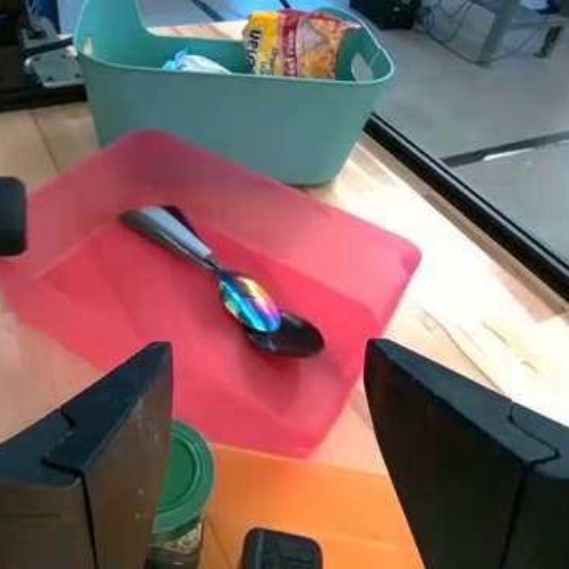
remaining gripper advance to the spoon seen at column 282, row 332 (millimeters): 218
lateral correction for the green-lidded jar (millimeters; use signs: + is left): 32
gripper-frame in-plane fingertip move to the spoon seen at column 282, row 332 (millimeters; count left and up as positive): (-21, -99)
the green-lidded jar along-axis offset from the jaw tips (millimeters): 48
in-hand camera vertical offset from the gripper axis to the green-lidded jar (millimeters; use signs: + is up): -103
